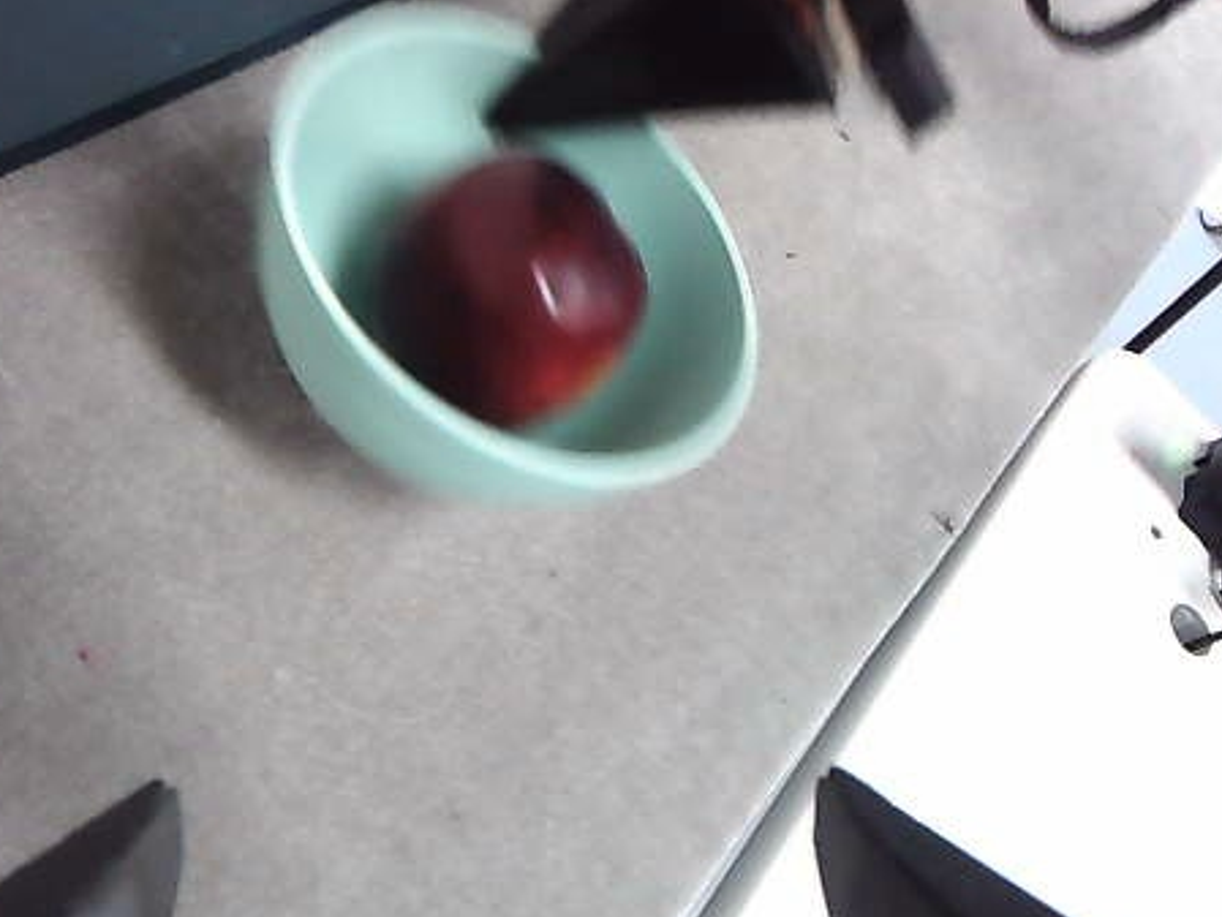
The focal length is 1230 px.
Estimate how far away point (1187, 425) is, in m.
0.486
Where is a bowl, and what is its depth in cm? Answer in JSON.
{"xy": [513, 455], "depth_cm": 27.0}
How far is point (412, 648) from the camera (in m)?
0.312
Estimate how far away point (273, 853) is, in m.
0.278
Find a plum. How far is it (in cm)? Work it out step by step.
Location: (523, 289)
Edge pixels: (419, 200), (600, 381)
Size in pixels = √((600 − 419)² + (381 − 200)²) = 256 px
Physical size ≈ 6.3 cm
Depth = focal length × physical size ÷ size in pixels = 1230 × 6.3 ÷ 256 = 30.3 cm
